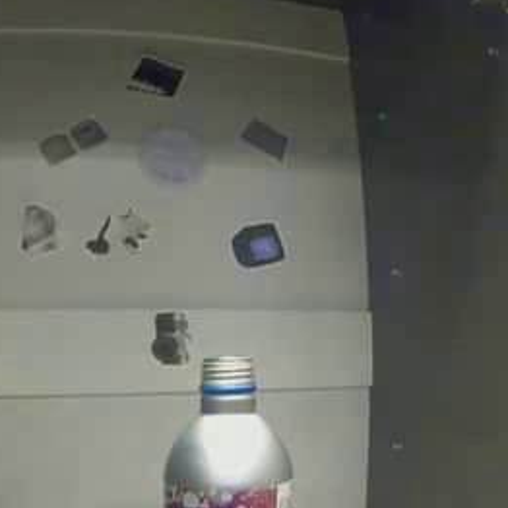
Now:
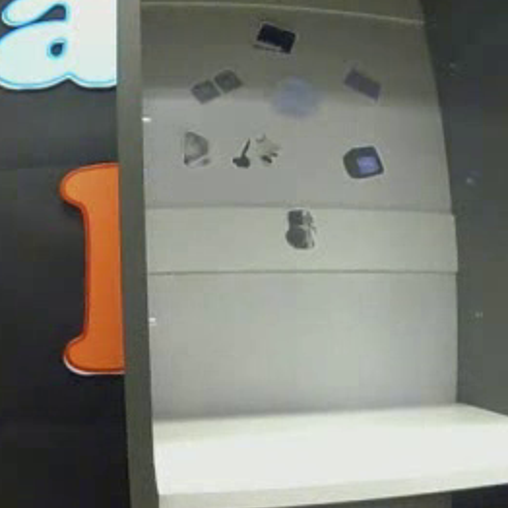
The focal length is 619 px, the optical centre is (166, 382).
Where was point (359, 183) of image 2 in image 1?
[251, 273]
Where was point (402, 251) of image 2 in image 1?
[302, 362]
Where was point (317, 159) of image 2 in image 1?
[197, 242]
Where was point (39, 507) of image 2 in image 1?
out of view
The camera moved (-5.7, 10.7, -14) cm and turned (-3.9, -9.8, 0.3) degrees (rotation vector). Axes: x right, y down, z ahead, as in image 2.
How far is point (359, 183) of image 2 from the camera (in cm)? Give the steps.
Same point in image 1: (251, 273)
Lens distortion: too large to triangulate
Estimated depth ~ 64.1 cm
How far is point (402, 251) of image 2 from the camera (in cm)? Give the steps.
Same point in image 1: (302, 362)
Lens distortion: too large to triangulate
Estimated depth ~ 64.3 cm
